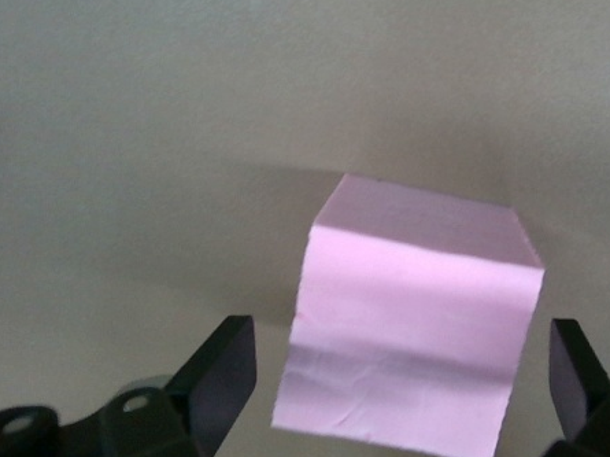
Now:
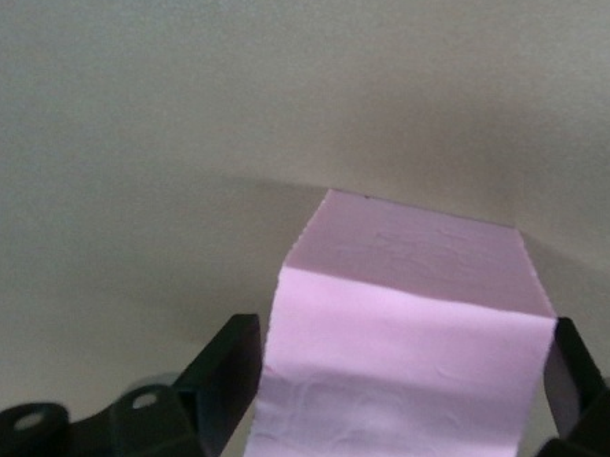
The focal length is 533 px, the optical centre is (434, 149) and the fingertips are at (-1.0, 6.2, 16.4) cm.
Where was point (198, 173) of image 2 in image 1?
[228, 160]
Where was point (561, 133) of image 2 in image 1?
[550, 121]
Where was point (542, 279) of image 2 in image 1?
[533, 244]
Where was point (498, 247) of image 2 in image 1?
[495, 221]
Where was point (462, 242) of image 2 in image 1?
[464, 215]
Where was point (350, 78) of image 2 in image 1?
[364, 75]
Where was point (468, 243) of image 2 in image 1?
[469, 217]
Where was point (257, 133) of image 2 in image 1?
[281, 124]
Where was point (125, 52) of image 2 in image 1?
[166, 54]
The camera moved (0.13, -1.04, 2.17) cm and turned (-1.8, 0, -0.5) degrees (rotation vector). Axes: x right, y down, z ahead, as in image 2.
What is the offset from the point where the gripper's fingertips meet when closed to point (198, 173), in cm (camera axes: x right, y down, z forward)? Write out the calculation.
In image 1: (228, 160)
Lens distortion: small
Corrected for the turn = (228, 160) rotated by (1.8, 0, 0.5) degrees = (228, 141)
Disparity in y = 141 - 173 = -32 px
Pixels from centre = 141 - 149 = -8 px
Depth = (focal length * move down - pixels from centre * move ahead) / disparity = (533 * (-1.04) - (-8) * 2.17) / (-32) = (-554.32 - (-17.36)) / (-32) = -536.96 / (-32) = 16.8 cm
Right of the camera = (x - centre x) * depth / focal length = (198 - 434) * 16.8 / 533 = -7.4 cm
Down from the camera = (y - centre y) * depth / focal length = (173 - 149) * 16.8 / 533 = 0.8 cm
Offset = (right, down, depth) - fingertips = (-7.4, 0.8, 16.8) - (-1.0, 6.2, 16.4) = (-6.4, -5.4, 0.4) cm
Between the fingers? no
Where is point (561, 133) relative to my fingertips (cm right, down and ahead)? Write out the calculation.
In image 1: (550, 121)
Lens distortion: small
Corrected for the turn = (550, 121) rotated by (1.8, 0, 0.5) degrees = (551, 105)
Disparity in y = 105 - 133 = -28 px
Pixels from centre = 105 - 149 = -44 px
Depth = (focal length * move down - pixels from centre * move ahead) / disparity = (533 * (-1.04) - (-44) * 2.17) / (-28) = (-554.32 - (-95.48)) / (-28) = -458.84 / (-28) = 16.4 cm
Right of the camera = (x - centre x) * depth / focal length = (561 - 434) * 16.4 / 533 = 3.9 cm
Down from the camera = (y - centre y) * depth / focal length = (133 - 149) * 16.4 / 533 = -0.5 cm
Offset = (right, down, depth) - fingertips = (3.9, -0.5, 16.4) - (-1.0, 6.2, 16.4) = (4.9, -6.7, 0.0) cm
Between the fingers? no
